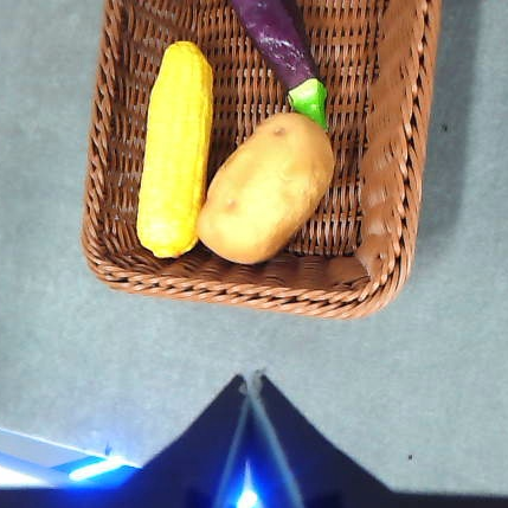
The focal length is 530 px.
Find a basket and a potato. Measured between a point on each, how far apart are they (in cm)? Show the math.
Basket: pixel (380, 178), depth ≈ 29.6 cm
Potato: pixel (265, 188), depth ≈ 28.4 cm
Gap in the image plane ≈ 6.4 cm
Depth gap = 29.6 − 28.4 = 1.2 cm
Distance = √(gap in the image plane² + depth gap²) = √(6.4² + 1.2²) = 6.5 cm
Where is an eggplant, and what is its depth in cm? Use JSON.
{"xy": [277, 49], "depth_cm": 31.0}
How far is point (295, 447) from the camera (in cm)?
9.2
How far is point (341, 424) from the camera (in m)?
0.34
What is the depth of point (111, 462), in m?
0.38
